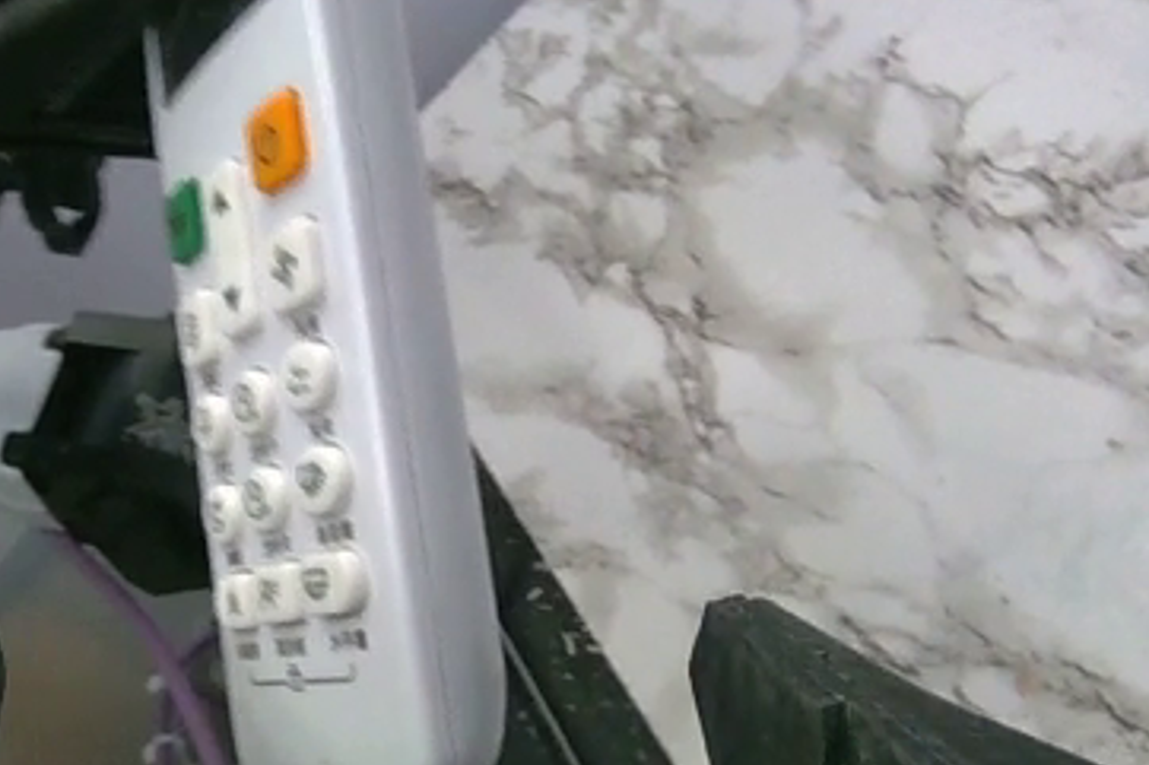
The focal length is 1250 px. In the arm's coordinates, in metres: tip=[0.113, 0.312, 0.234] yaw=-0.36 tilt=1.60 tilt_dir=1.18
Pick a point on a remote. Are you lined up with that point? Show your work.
Remote: at (318, 366)
Spot straight below the gripper: (344, 631)
Offset right in the picture ≈ 0.022 m (measured in the arm's xy plane; from this camera angle, the point appears left of the landing spot)
Offset up in the picture ≈ 0.008 m
Picture right, in the arm's axes = (cos(yaw), sin(yaw)) = (cos(-0.36), sin(-0.36)) = (0.936, -0.352)
Picture up, in the arm's axes = (-sin(yaw), cos(yaw)) = (0.352, 0.936)
Move = offset right · picture right + offset up · picture up = 0.022 · (0.936, -0.352) + 0.008 · (0.352, 0.936) = (0.023, 0.000) m
Goal = tip + move = (0.113, 0.312) + (0.023, 0.000) = (0.136, 0.312) m
Length of the move = √(0.023² + 0.000²) = 0.023 m
Lined up (within 0.02 m)? 0.023 ≥ 0.02, so no
